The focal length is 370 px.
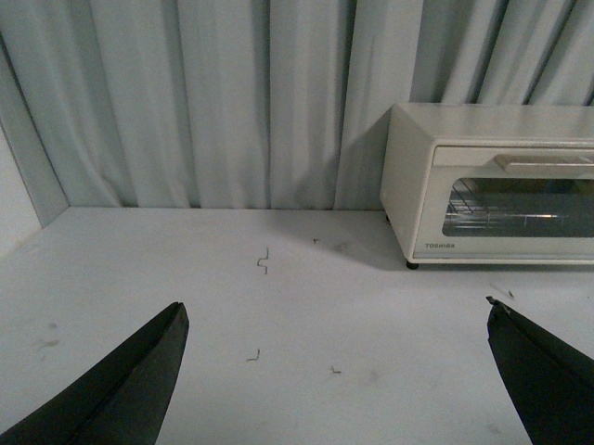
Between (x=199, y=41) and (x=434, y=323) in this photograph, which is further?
(x=199, y=41)

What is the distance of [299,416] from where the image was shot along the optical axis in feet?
1.13

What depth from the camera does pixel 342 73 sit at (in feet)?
1.81

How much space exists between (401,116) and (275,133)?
0.635ft

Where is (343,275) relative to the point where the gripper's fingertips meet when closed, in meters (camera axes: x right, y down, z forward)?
(0.058, 0.047, 0.424)

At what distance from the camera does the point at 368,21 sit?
50.1 centimetres

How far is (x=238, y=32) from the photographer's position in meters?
0.51

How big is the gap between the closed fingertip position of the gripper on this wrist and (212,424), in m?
0.29

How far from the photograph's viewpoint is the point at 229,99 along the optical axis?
1.839 ft

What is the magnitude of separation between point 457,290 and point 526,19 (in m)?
0.39

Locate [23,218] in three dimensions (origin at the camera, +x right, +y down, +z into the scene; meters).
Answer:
(-0.439, -0.015, 0.589)

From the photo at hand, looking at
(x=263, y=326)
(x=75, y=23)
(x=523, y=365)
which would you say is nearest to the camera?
(x=523, y=365)

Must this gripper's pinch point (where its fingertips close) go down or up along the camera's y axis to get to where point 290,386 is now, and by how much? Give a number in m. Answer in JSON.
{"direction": "down", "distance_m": 0.138}

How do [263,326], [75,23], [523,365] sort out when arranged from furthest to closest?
[75,23] → [263,326] → [523,365]

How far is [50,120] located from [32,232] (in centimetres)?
18.6

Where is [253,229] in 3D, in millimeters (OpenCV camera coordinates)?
(-73, 3, 633)

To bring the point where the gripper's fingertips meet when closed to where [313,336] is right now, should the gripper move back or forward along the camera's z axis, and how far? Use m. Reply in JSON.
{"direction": "forward", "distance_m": 0.326}

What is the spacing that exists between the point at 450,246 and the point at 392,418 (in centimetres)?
25.1

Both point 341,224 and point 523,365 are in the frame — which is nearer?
point 523,365

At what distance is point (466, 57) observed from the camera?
54.3 centimetres

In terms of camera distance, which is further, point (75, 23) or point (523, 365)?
point (75, 23)

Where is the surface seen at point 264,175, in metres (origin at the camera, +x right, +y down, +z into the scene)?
(-0.056, -0.089, 0.635)

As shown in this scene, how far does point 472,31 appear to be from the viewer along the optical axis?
0.52 meters

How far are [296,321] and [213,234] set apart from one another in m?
0.24

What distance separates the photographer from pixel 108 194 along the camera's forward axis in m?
0.65

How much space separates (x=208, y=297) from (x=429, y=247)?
0.30 m

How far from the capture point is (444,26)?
0.53 m
